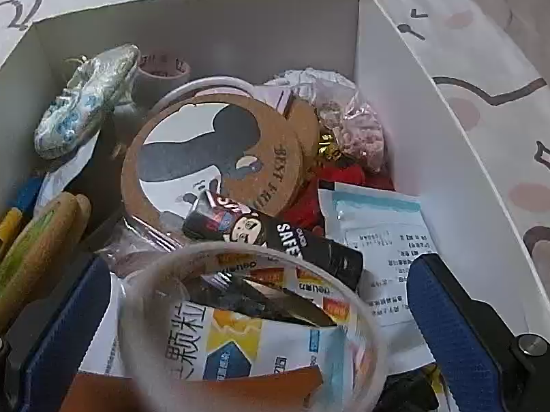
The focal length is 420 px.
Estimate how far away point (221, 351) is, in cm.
12.6
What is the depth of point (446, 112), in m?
0.184
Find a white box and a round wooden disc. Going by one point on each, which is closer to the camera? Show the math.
White box: pixel (255, 31), depth ~ 31.5 cm
Round wooden disc: pixel (232, 145), depth ~ 22.0 cm
Depths: 22.0 < 31.5
Closer: round wooden disc
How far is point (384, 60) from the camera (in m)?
0.262
